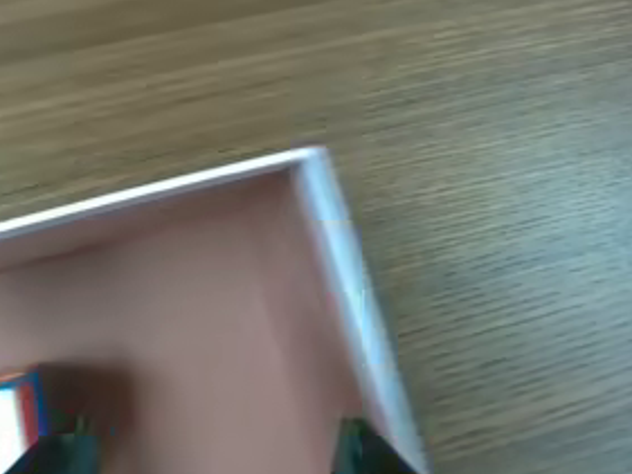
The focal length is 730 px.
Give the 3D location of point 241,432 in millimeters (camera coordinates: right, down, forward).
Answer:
(-23, 58, 220)

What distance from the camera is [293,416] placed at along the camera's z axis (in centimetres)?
22.5

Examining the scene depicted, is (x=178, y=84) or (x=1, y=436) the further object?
(x=178, y=84)

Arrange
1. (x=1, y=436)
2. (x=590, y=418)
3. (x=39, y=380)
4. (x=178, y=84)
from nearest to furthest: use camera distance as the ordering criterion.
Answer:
(x=1, y=436) → (x=39, y=380) → (x=178, y=84) → (x=590, y=418)

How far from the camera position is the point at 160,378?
0.21m

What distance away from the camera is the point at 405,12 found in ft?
0.81

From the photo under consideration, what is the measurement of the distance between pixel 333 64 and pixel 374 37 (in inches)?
0.67

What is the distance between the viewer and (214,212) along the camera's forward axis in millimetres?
217

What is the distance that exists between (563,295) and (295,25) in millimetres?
123

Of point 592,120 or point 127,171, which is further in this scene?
point 592,120

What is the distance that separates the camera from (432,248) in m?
0.24

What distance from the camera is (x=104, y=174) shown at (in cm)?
21.7

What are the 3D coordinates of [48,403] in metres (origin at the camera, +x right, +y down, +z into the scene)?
(-0.078, 0.048, 0.206)

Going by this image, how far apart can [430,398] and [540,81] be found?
0.11 meters

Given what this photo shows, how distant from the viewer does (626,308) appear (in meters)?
0.26

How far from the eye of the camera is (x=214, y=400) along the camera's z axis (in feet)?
0.72

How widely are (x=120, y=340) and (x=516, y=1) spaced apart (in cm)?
17.4

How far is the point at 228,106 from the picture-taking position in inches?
8.97

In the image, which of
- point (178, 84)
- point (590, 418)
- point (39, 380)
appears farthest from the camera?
point (590, 418)

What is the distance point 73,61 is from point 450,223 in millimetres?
130

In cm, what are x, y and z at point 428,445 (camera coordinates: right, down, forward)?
(3.3, 6.4, 23.5)

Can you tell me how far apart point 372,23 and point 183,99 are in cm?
6.8

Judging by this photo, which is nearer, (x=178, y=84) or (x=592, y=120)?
(x=178, y=84)
